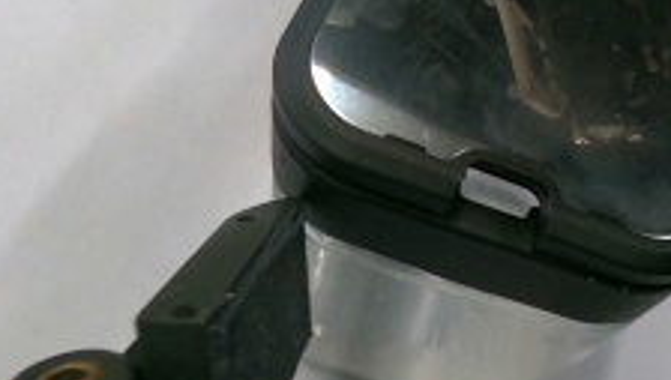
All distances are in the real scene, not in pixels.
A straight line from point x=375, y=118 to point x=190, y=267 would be 29 mm long.
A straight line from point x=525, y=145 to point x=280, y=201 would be 38 mm long.
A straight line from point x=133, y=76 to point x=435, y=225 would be 135 mm long.
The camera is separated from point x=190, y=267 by 81 mm.
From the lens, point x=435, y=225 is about 95 mm away.
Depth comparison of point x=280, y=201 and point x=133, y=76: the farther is point x=133, y=76.
